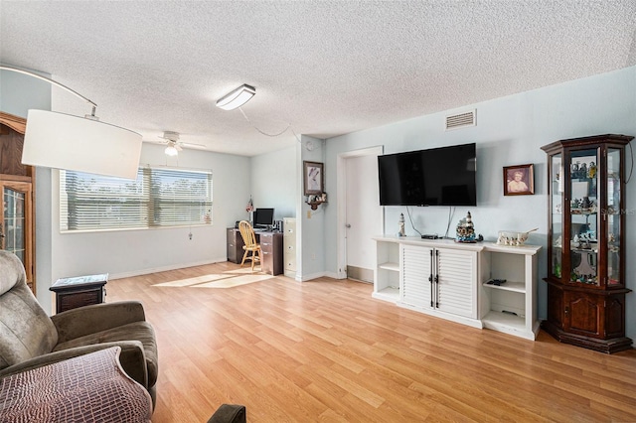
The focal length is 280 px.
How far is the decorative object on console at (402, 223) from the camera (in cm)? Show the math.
Edge pixels: (400, 212), (402, 237)
Real size ~ 34.6 cm
Apparent size = sqrt((402 - 400)**2 + (237 - 212)**2) = 25 px
Distance = focal length * real size / apparent size = 280 * 34.6 / 25 = 387.5 cm
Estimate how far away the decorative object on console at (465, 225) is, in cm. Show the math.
Edge pixels: (468, 211), (468, 242)
Real size ~ 37.3 cm
Apparent size = 242 - 211 = 31 px
Distance = focal length * real size / apparent size = 280 * 37.3 / 31 = 336.9 cm
